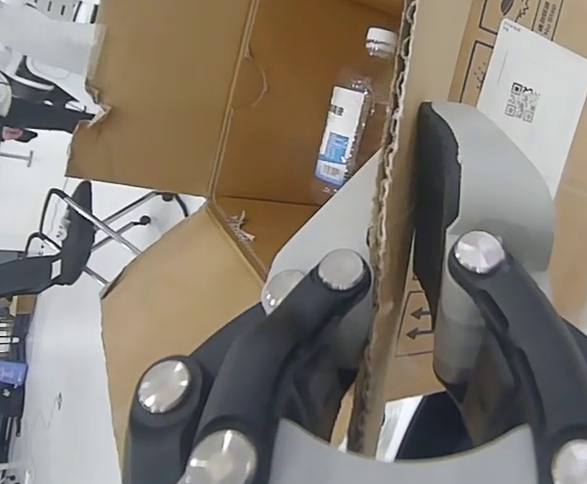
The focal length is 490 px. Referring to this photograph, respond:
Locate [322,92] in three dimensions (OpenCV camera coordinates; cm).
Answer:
(2.2, -14.3, 46.5)

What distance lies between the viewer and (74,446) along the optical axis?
374.5cm

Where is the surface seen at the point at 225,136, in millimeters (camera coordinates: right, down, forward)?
(-65, -95, 456)

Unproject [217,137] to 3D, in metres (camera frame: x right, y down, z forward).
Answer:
(-0.071, -0.093, 0.455)

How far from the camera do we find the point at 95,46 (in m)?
0.396

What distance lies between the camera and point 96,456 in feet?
11.005

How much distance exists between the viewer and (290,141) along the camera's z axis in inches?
18.77

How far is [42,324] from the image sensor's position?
476.8 centimetres

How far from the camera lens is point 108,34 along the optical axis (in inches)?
15.51

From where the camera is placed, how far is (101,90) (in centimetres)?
40.9

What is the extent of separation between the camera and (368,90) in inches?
17.21

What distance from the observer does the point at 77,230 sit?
96.37 inches
